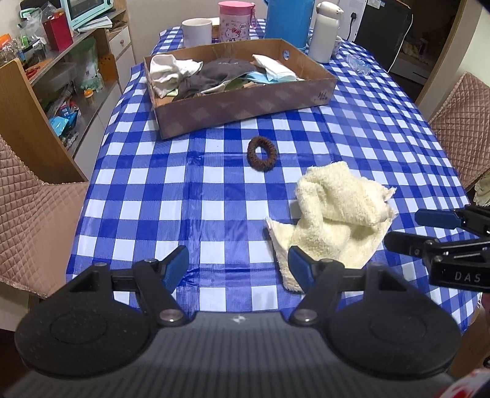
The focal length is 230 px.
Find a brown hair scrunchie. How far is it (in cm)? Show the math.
Location: (262, 149)
Edges: (247, 150), (277, 157)
Apparent size = √((277 − 247)² + (157 − 150)²) = 31 px
Physical size ≈ 4.3 cm
Distance from the camera = focal length × physical size ÷ apparent size = 230 × 4.3 ÷ 31 = 31.9 cm
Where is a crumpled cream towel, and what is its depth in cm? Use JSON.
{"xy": [333, 211], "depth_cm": 24.8}
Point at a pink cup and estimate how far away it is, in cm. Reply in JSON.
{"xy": [235, 21], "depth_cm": 46.7}
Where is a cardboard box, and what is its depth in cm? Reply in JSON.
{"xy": [245, 107], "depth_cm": 34.8}
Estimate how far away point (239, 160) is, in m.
0.326
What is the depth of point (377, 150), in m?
0.365
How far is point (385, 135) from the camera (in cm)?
39.5
